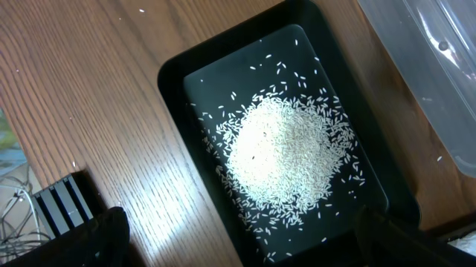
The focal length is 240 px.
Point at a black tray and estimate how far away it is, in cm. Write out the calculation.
Pixel: (207, 73)
Opposite edges: (207, 188), (369, 108)
Size in pixels = sqrt((369 - 207)^2 + (188 - 108)^2) = 181 px
Real size: about 19.9 cm
Distance from the camera = focal length * real size / size in pixels = 240 * 19.9 / 181 = 26.4 cm
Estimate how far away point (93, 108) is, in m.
0.299
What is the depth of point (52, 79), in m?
0.303
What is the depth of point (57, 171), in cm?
30.2
